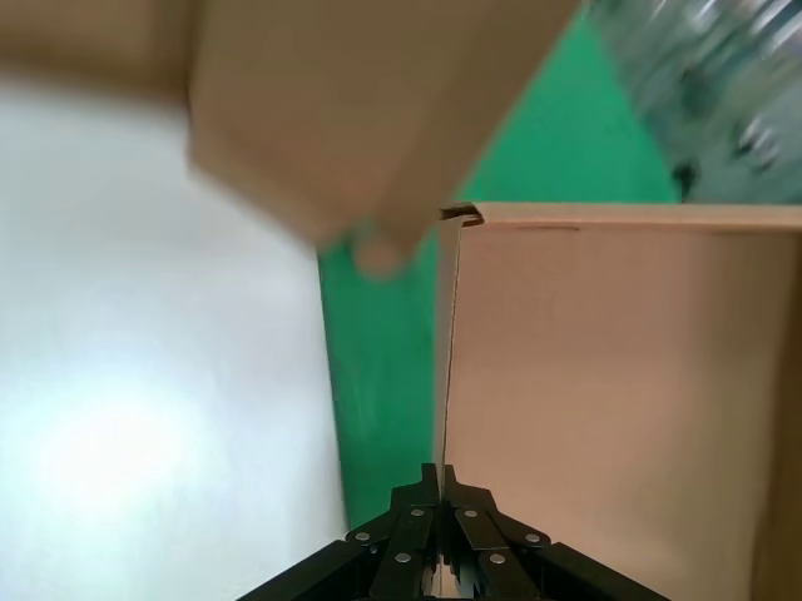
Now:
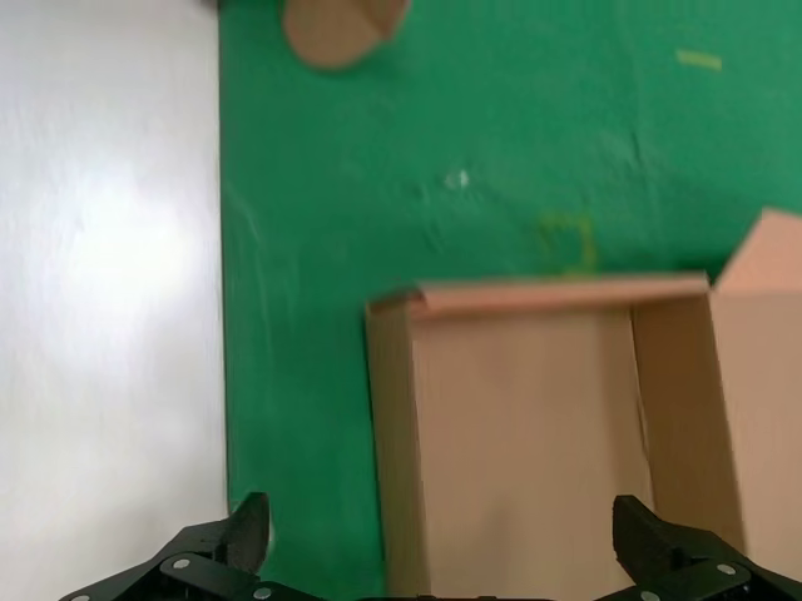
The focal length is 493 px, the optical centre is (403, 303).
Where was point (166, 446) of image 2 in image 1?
[312, 502]
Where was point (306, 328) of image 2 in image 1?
[382, 429]
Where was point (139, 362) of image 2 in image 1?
[294, 451]
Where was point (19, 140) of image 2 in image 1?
[228, 331]
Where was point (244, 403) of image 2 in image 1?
[353, 475]
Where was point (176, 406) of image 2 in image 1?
[315, 477]
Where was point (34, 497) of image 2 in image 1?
[243, 534]
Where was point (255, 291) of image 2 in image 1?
[352, 407]
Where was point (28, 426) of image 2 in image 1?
[238, 490]
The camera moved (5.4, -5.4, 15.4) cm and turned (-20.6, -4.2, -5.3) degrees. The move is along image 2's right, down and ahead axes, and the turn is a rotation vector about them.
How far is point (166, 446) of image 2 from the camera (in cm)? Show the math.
Match in image 1: (312, 502)
Lens distortion: small
With the camera's turn undone = (312, 502) rotated by (20.6, 4.2, 5.3) degrees = (346, 307)
Disparity in x = 346 - 166 = 180 px
Pixels from centre = 346 - 403 = -57 px
Depth = (focal length · move right - pixels from centre · move ahead) / disparity = (493 · 5.4 - (-57) · 15.4) / 180 = (2662.2 - (-877.8)) / 180 = 3540 / 180 = 19.7 cm
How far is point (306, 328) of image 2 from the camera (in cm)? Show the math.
Match in image 1: (382, 429)
Lens distortion: small
With the camera's turn undone = (382, 429) rotated by (20.6, 4.2, 5.3) degrees = (415, 248)
Disparity in x = 415 - 306 = 109 px
Pixels from centre = 415 - 403 = 12 px
Depth = (focal length · move right - pixels from centre · move ahead) / disparity = (493 · 5.4 - 12 · 15.4) / 109 = (2662.2 - 184.8) / 109 = 2477.4 / 109 = 22.7 cm
